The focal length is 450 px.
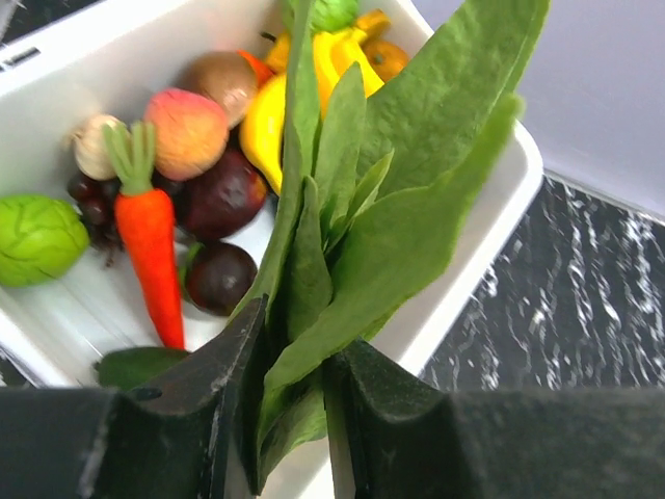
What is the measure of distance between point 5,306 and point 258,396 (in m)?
0.27

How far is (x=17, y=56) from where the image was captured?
0.811 feet

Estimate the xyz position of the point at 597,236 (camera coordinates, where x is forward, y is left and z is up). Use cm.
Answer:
(67.8, -38.4, 1.9)

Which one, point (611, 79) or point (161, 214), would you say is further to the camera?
point (611, 79)

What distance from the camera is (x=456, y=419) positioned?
1.35 inches

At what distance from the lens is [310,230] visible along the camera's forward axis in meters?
0.11

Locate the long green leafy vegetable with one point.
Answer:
[387, 187]

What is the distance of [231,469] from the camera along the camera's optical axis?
0.268 feet

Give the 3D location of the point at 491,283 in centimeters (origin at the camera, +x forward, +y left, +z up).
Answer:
(56.1, -19.3, -4.1)

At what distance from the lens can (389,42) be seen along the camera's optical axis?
1.392 feet

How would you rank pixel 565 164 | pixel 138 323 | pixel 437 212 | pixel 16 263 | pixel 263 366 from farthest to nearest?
1. pixel 565 164
2. pixel 138 323
3. pixel 16 263
4. pixel 263 366
5. pixel 437 212

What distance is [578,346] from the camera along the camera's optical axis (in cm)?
59.7

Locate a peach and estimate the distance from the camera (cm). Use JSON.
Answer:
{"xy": [187, 132], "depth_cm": 31.1}

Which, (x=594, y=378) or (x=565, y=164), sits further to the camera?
(x=565, y=164)

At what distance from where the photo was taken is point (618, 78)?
1.715ft

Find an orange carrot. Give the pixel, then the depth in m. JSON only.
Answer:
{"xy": [153, 244], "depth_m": 0.320}

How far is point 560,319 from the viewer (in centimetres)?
59.6

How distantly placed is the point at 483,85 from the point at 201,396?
10.5 cm

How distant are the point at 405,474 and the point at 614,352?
69.1cm

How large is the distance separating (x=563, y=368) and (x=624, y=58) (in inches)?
14.15
